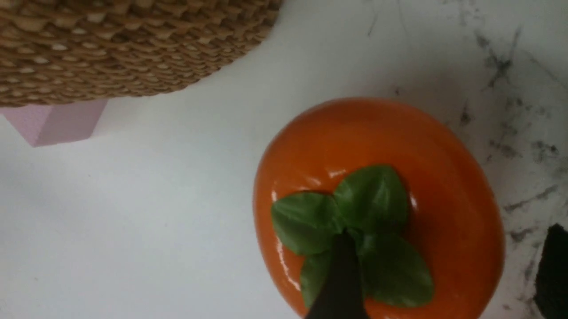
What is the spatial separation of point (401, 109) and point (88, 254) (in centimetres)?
22.2

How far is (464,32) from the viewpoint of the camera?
0.152 meters

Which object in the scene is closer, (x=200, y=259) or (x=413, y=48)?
(x=413, y=48)

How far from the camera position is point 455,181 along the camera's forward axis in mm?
111

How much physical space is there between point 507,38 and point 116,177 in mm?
207

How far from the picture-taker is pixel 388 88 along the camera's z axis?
0.166m

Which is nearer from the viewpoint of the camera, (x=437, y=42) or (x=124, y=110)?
(x=437, y=42)

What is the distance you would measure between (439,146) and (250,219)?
11.4cm

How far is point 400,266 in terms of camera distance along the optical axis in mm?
111

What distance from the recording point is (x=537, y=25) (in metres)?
0.143

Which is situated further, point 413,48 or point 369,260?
point 413,48

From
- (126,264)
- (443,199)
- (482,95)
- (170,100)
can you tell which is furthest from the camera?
(126,264)

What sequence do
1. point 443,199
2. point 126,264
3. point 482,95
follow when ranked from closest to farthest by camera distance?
1. point 443,199
2. point 482,95
3. point 126,264

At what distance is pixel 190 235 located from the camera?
8.68 inches

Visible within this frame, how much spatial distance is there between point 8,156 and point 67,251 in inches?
3.03

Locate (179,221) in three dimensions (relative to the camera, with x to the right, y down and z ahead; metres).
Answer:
(-0.062, 0.030, 0.222)

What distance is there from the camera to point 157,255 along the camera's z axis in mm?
232

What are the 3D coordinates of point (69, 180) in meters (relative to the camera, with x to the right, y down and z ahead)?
(-0.139, 0.009, 0.251)

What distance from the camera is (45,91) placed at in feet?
0.429

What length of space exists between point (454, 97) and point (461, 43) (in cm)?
2.0

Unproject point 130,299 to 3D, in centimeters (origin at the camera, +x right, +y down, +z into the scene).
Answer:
(-9.9, 8.1, 24.7)

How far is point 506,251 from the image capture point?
159 millimetres
